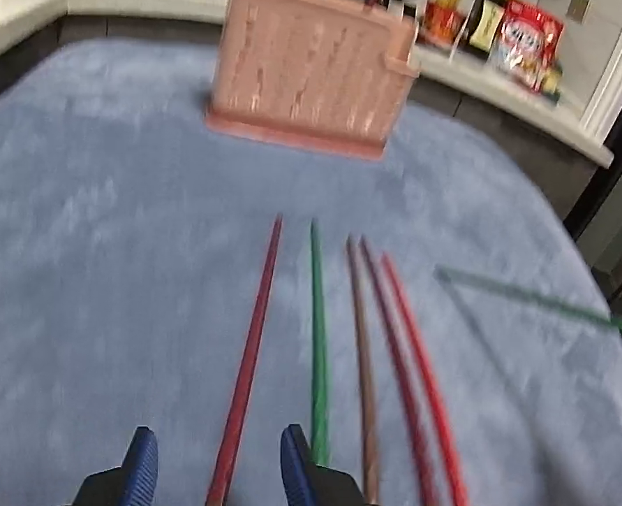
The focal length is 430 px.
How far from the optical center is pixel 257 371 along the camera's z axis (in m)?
0.208

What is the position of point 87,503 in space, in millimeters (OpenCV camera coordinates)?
(-44, 50, 67)

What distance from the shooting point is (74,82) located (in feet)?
1.298

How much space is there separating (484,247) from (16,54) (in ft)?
2.066

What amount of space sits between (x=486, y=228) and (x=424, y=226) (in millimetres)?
96

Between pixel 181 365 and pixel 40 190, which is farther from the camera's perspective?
pixel 40 190

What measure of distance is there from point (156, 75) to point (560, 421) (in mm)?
521

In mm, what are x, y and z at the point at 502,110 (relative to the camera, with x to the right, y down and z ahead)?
(445, -332, 875)

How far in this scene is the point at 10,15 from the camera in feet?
1.367

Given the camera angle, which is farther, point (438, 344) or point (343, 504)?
point (438, 344)

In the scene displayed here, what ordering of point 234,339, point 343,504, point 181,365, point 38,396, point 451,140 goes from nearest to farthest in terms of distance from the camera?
point 343,504 → point 38,396 → point 181,365 → point 234,339 → point 451,140

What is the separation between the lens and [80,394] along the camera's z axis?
0.543ft

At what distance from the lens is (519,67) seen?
104.6 centimetres

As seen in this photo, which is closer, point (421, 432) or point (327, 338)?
point (421, 432)

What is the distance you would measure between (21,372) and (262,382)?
0.390 ft

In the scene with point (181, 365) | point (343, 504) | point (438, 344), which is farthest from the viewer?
point (438, 344)

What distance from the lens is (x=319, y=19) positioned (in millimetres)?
325

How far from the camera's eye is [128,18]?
0.642m

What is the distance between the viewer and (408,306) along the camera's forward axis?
28.6 centimetres

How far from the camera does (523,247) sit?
16.68 inches

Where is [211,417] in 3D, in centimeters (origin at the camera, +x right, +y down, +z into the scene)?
(-4.4, 7.5, 18.2)

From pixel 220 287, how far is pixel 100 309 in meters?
0.069

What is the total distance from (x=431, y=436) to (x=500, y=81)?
0.968 m
